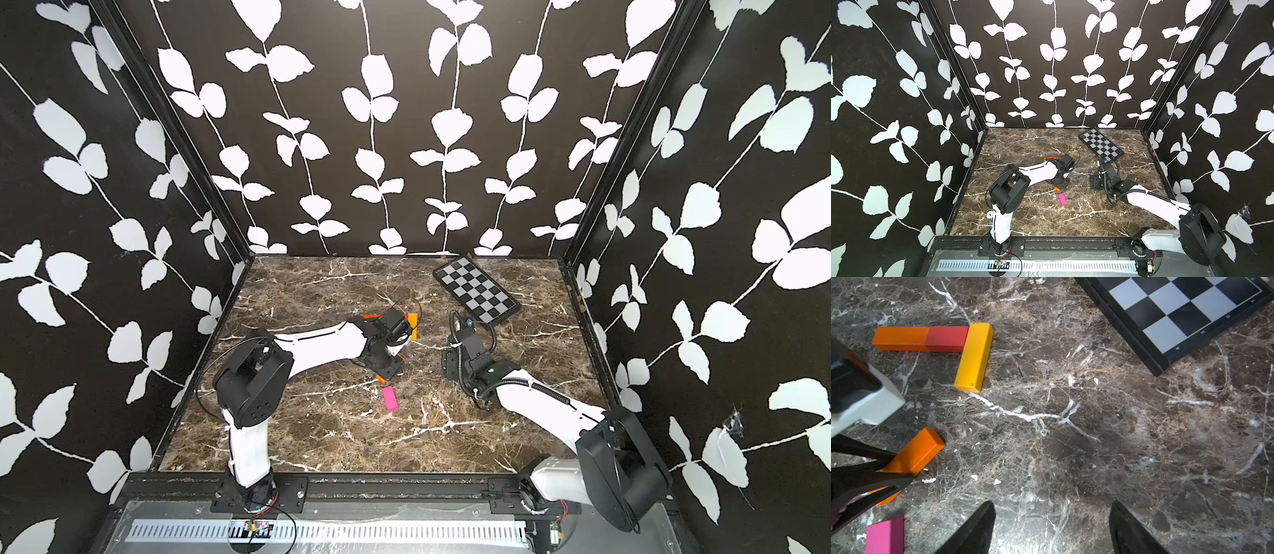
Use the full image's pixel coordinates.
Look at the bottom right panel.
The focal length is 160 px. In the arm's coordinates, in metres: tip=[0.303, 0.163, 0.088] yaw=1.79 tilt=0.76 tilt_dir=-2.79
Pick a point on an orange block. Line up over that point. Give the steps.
Orange block: at (914, 455)
Spot straight below the gripper: (1059, 490)
Gap right in the image ≈ -0.168 m
Gap up in the image ≈ 0.033 m
Image right, in the arm's axes = (cos(yaw), sin(yaw)) = (cos(1.79), sin(1.79)) = (-0.217, 0.976)
Image up, in the arm's axes = (-sin(yaw), cos(yaw)) = (-0.976, -0.217)
Move = gap right × image right + gap up × image up = -0.168 × (-0.217, 0.976) + 0.033 × (-0.976, -0.217) = (0.004, -0.171) m
Goal = tip + move = (0.303, 0.163) + (0.004, -0.171) = (0.307, -0.008) m
Distance to move = √(0.004² + (-0.171)²) = 0.171 m
Lined up already (within 0.02 m)? 0.171 ≥ 0.02, so no
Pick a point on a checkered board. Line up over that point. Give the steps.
Checkered board: at (1178, 313)
Spot straight below the gripper: (1059, 490)
Gap right in the image ≈ 0.136 m
Gap up in the image ≈ 0.178 m
Image right, in the arm's axes = (cos(yaw), sin(yaw)) = (cos(1.79), sin(1.79)) = (-0.217, 0.976)
Image up, in the arm's axes = (-sin(yaw), cos(yaw)) = (-0.976, -0.217)
Move = gap right × image right + gap up × image up = 0.136 × (-0.217, 0.976) + 0.178 × (-0.976, -0.217) = (-0.203, 0.094) m
Goal = tip + move = (0.303, 0.163) + (-0.203, 0.094) = (0.100, 0.257) m
Distance to move = √((-0.203)² + 0.094²) = 0.224 m
Lined up already (within 0.02 m)? 0.224 ≥ 0.02, so no
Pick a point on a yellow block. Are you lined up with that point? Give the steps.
Yellow block: at (974, 357)
Spot straight below the gripper: (1059, 490)
Gap right in the image ≈ -0.110 m
Gap up in the image ≈ 0.151 m
Image right, in the arm's axes = (cos(yaw), sin(yaw)) = (cos(1.79), sin(1.79)) = (-0.217, 0.976)
Image up, in the arm's axes = (-sin(yaw), cos(yaw)) = (-0.976, -0.217)
Move = gap right × image right + gap up × image up = -0.110 × (-0.217, 0.976) + 0.151 × (-0.976, -0.217) = (-0.124, -0.140) m
Goal = tip + move = (0.303, 0.163) + (-0.124, -0.140) = (0.179, 0.023) m
Distance to move = √((-0.124)² + (-0.140)²) = 0.187 m
Lined up (within 0.02 m)? 0.187 ≥ 0.02, so no
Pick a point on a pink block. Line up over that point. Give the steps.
Pink block: at (884, 536)
Spot straight below the gripper: (1059, 490)
Gap right in the image ≈ -0.186 m
Gap up in the image ≈ -0.045 m
Image right, in the arm's axes = (cos(yaw), sin(yaw)) = (cos(1.79), sin(1.79)) = (-0.217, 0.976)
Image up, in the arm's axes = (-sin(yaw), cos(yaw)) = (-0.976, -0.217)
Move = gap right × image right + gap up × image up = -0.186 × (-0.217, 0.976) + (-0.045) × (-0.976, -0.217) = (0.084, -0.172) m
Goal = tip + move = (0.303, 0.163) + (0.084, -0.172) = (0.387, -0.009) m
Distance to move = √(0.084² + (-0.172)²) = 0.191 m
Lined up already (within 0.02 m)? 0.191 ≥ 0.02, so no
